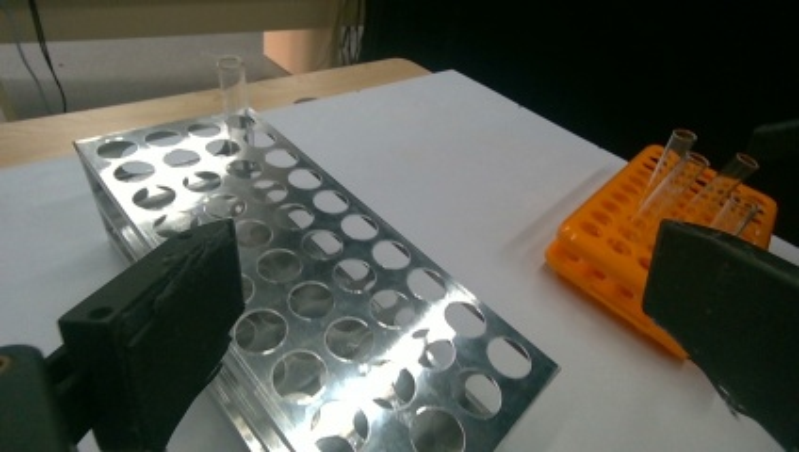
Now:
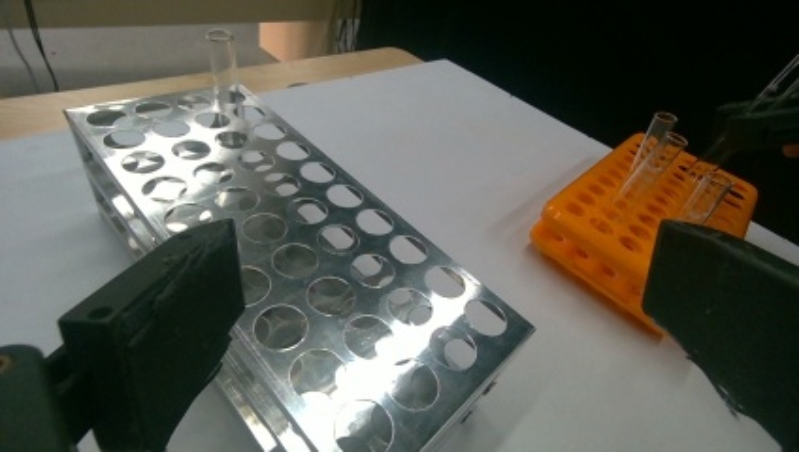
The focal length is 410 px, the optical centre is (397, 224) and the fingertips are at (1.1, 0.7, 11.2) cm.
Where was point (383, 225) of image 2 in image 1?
[400, 257]
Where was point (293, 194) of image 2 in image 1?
[306, 227]
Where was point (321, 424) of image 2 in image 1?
out of view
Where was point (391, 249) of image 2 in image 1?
[408, 284]
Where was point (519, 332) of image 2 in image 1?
[543, 373]
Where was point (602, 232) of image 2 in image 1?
[619, 253]
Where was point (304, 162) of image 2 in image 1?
[317, 191]
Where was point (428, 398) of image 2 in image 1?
[453, 448]
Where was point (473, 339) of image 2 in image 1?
[497, 382]
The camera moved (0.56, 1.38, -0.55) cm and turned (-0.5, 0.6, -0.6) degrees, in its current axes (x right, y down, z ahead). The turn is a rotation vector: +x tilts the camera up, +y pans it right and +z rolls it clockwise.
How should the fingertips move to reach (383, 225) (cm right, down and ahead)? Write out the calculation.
In image 1: (400, 257)
Lens distortion: small
Without the rotation = (400, 257) rotated by (0.5, -0.6, 0.6) degrees = (395, 253)
Disparity in y = 253 − 225 = 28 px
Pixels from centre = 253 − 224 = 29 px
Depth = (focal length × move down − pixels from centre × move ahead) ÷ disparity = (410 × 1.38 − 29 × (-0.55)) ÷ 28 = (565.8 − (-15.95)) ÷ 28 = 581.75 ÷ 28 = 20.8 cm
Right of the camera = (x − centre x) × depth ÷ focal length = (383 − 397) × 20.8 ÷ 410 = -0.7 cm
Down from the camera = (y − centre y) × depth ÷ focal length = (225 − 224) × 20.8 ÷ 410 = 0.1 cm
Offset = (right, down, depth) − fingertips = (-0.7, 0.1, 20.8) − (1.1, 0.7, 11.2) = (-1.8, -0.6, 9.6) cm
Between the fingers? no
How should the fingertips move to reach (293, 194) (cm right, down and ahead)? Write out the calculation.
In image 1: (306, 227)
Lens distortion: small
Without the rotation = (306, 227) rotated by (0.5, -0.6, 0.6) degrees = (301, 222)
Disparity in y = 222 − 194 = 28 px
Pixels from centre = 222 − 224 = -2 px
Depth = (focal length × move down − pixels from centre × move ahead) ÷ disparity = (410 × 1.38 − (-2) × (-0.55)) ÷ 28 = (565.8 − 1.1) ÷ 28 = 564.7 ÷ 28 = 20.2 cm
Right of the camera = (x − centre x) × depth ÷ focal length = (293 − 397) × 20.2 ÷ 410 = -5.1 cm
Down from the camera = (y − centre y) × depth ÷ focal length = (194 − 224) × 20.2 ÷ 410 = -1.5 cm
Offset = (right, down, depth) − fingertips = (-5.1, -1.5, 20.2) − (1.1, 0.7, 11.2) = (-6.2, -2.2, 9.0) cm
Between the fingers? no
